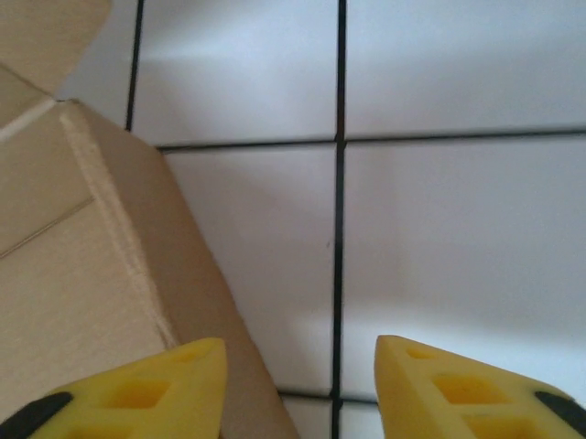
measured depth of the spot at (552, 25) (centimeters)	13.6
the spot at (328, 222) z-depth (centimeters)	14.4
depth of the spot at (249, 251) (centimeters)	14.9
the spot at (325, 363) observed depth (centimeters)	13.7
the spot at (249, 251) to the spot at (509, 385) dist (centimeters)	10.4
